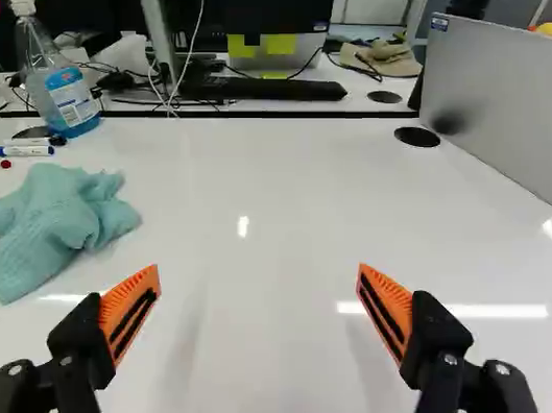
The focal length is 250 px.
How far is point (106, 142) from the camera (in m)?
0.503
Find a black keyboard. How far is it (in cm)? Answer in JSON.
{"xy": [211, 88], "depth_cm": 64.1}
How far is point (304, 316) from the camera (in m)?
0.235
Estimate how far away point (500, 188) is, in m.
0.397
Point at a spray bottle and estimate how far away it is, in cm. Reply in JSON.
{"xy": [61, 95], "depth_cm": 47.2}
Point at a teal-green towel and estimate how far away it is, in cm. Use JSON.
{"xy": [65, 212], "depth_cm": 27.1}
